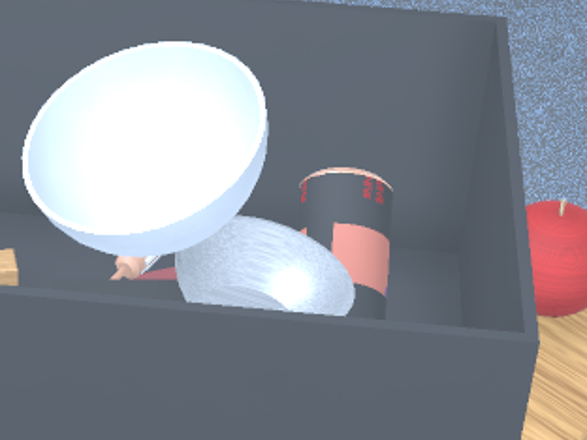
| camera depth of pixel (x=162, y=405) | 38 inches |
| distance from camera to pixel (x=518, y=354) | 37 inches |
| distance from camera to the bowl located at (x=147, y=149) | 43 inches |
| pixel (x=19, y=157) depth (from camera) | 48 inches |
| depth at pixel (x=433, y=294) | 48 inches |
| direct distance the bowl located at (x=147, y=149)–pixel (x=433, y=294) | 9 inches |
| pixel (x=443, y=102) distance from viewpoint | 47 inches |
